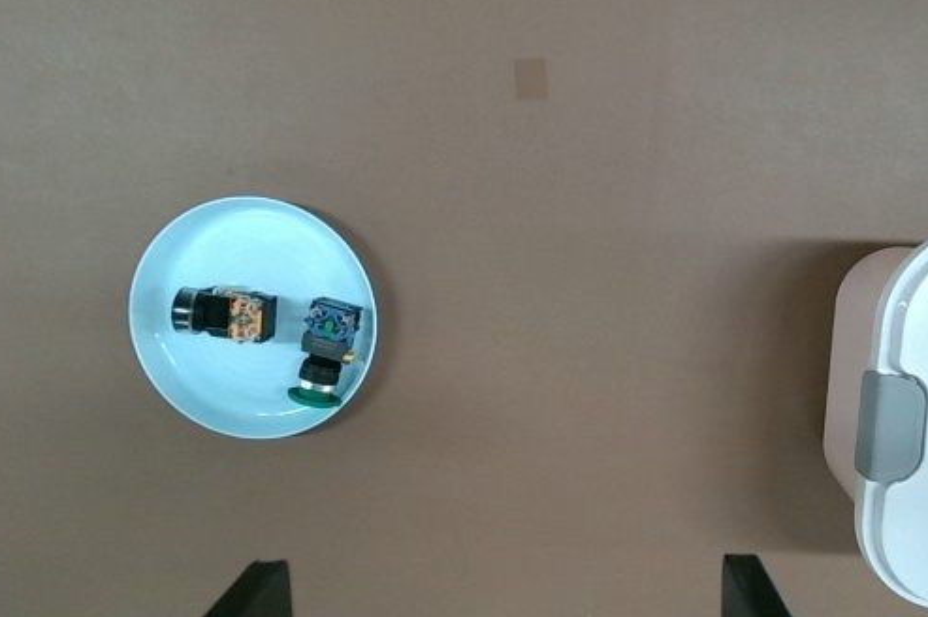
From the image, the width of the round pale-blue plate is estimated at 18.4 centimetres.
The round pale-blue plate is at a depth of 55.4 centimetres.
